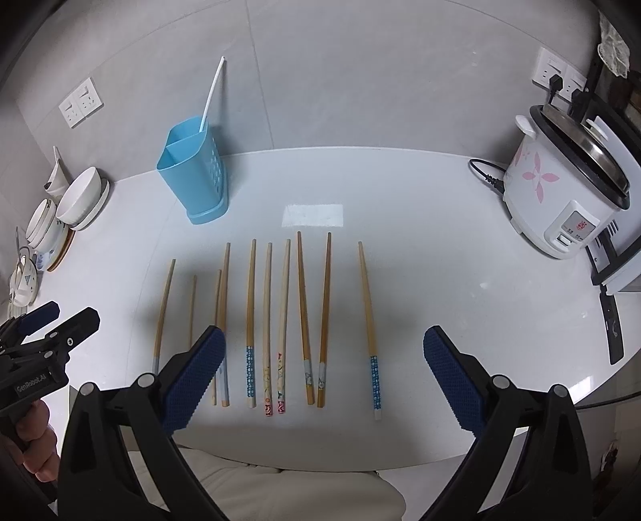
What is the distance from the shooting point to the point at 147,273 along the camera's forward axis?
1.120 feet

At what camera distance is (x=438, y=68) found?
0.966 ft

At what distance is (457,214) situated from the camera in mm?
380

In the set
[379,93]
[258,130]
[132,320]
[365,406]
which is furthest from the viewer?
[258,130]

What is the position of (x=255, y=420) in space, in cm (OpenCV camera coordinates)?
(-8.5, 18.9, 24.1)

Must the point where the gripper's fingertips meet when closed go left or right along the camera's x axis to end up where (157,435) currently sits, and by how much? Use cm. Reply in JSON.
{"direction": "left", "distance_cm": 4.5}

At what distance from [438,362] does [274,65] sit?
45.2cm

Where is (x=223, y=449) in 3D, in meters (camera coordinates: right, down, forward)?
(-0.128, 0.233, 0.219)

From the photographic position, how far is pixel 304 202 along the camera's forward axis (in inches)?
15.63

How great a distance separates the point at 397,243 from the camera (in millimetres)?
353

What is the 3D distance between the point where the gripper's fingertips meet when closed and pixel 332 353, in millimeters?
169

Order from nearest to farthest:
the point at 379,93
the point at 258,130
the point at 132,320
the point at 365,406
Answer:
the point at 365,406 < the point at 132,320 < the point at 379,93 < the point at 258,130

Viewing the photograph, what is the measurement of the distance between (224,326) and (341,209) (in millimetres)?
249

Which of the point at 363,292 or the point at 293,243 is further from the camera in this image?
the point at 293,243

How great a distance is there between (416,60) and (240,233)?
417 millimetres

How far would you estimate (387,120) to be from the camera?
1.332 feet

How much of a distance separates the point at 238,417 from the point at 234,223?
29.1 cm

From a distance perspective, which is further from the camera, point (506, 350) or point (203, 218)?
point (203, 218)

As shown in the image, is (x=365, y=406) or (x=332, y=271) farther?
(x=332, y=271)

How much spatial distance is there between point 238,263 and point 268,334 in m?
0.118

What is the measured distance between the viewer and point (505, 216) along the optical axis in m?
0.381

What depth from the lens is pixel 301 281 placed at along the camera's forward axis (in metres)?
0.327

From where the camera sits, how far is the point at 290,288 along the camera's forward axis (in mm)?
323

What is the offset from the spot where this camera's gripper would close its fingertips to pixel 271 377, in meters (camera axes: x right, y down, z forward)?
(-0.068, 0.103, 0.138)

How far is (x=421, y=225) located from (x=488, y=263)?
0.129 m

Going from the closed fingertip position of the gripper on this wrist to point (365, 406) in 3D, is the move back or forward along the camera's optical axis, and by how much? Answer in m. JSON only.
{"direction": "forward", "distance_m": 0.119}

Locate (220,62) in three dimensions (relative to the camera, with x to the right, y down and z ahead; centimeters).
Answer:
(-18.1, -33.6, 28.5)
